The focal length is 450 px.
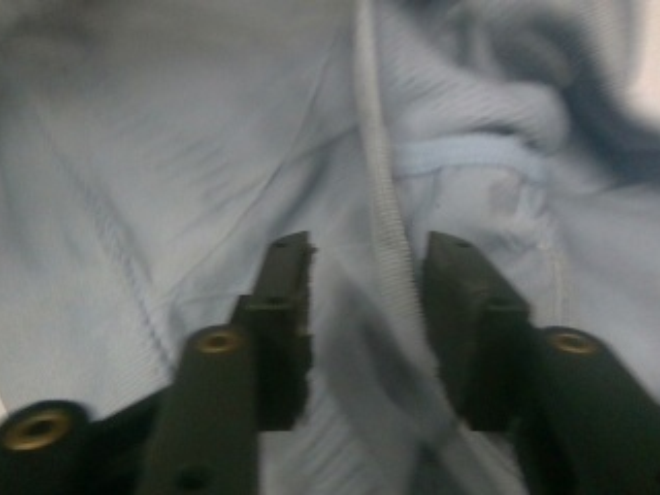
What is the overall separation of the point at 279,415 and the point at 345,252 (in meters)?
0.060

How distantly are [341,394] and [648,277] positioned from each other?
9.8 centimetres

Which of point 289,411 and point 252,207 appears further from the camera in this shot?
point 252,207

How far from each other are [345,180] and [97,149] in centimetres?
8.3

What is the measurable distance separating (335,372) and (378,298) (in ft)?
0.073

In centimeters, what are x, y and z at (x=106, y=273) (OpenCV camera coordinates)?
(-6.7, 0.8, 13.4)

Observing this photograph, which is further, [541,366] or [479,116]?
[479,116]

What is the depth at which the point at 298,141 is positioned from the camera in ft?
0.473

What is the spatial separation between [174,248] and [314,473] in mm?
75

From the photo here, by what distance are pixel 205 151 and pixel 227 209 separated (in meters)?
0.023

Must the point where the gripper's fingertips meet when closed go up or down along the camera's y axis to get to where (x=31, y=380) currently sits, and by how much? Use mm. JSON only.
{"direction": "down", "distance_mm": 31}

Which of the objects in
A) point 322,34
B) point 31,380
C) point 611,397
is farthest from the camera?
point 322,34

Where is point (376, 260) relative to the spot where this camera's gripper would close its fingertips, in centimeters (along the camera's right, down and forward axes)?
(0.5, -0.3, 0.8)

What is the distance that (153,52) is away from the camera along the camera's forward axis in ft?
0.496

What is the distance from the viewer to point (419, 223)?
12.4 cm

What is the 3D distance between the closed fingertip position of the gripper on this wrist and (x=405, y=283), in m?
0.012

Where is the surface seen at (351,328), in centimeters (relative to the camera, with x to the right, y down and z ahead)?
(0.6, 2.2, 12.1)

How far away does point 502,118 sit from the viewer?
0.433 ft

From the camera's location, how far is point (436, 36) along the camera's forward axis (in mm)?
145

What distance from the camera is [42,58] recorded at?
0.505 feet

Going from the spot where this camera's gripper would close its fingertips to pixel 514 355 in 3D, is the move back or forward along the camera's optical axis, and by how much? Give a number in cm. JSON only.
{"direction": "back", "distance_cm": 4.0}

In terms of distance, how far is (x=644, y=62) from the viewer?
0.204 meters

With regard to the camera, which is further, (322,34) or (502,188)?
(322,34)

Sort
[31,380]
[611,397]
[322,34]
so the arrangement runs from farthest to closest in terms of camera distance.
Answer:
1. [322,34]
2. [31,380]
3. [611,397]

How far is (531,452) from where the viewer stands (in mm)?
61

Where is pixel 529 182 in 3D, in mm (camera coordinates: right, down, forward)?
(59, -19, 133)

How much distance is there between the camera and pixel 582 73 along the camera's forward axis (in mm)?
151
